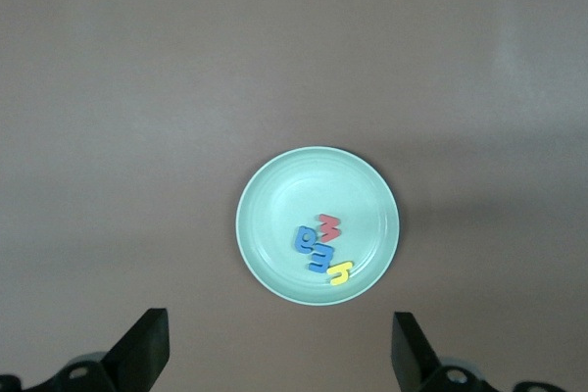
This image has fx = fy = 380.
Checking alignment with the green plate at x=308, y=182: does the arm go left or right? Right.
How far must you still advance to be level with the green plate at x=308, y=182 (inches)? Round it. 13 in.
